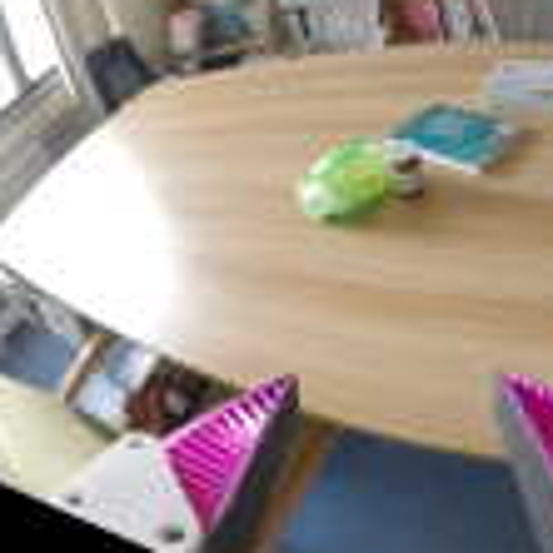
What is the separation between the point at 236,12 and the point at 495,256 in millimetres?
2699

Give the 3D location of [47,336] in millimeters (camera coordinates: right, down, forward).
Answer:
(-1318, 374, 2183)

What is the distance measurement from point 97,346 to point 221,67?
246.2 cm

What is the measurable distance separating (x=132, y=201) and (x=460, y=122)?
0.865 metres

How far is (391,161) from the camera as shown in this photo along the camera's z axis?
0.701 meters

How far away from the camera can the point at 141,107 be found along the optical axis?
1847mm

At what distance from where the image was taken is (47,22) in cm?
199.8

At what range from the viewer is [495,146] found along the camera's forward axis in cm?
70.3

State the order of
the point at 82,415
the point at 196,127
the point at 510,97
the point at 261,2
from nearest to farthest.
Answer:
the point at 510,97
the point at 82,415
the point at 196,127
the point at 261,2

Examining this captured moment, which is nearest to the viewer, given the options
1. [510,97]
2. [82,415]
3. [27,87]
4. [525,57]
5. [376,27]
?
[510,97]

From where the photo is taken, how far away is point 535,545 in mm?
772

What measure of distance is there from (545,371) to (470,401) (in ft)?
0.314

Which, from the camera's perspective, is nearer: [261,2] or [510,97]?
[510,97]

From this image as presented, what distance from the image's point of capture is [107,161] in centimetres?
147.7

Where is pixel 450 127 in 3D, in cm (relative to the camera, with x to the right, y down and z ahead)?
(35.0, -30.4, 80.1)

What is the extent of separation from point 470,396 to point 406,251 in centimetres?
26.6

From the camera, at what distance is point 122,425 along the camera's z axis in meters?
0.941

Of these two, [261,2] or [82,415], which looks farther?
[261,2]

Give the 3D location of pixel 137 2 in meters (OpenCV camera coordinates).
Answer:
(-1.141, -1.873, 2.583)

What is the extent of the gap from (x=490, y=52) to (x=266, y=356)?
3.527 feet

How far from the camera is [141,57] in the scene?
2.579 m

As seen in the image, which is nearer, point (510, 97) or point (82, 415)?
point (510, 97)

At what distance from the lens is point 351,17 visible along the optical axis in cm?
202.9
